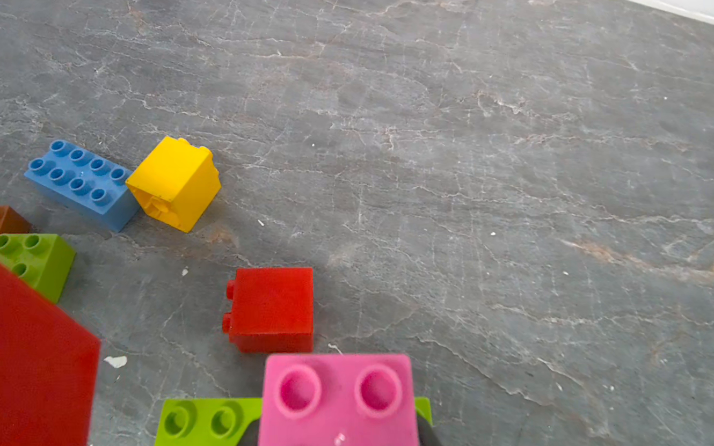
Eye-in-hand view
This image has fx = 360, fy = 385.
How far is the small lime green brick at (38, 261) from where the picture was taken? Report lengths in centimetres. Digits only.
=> 18.2
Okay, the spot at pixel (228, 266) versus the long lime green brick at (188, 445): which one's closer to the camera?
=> long lime green brick at (188, 445)
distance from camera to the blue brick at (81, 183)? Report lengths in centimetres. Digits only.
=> 20.7
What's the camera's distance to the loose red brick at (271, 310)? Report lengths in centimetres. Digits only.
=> 16.9
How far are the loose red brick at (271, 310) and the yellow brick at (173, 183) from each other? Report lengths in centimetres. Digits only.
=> 9.3
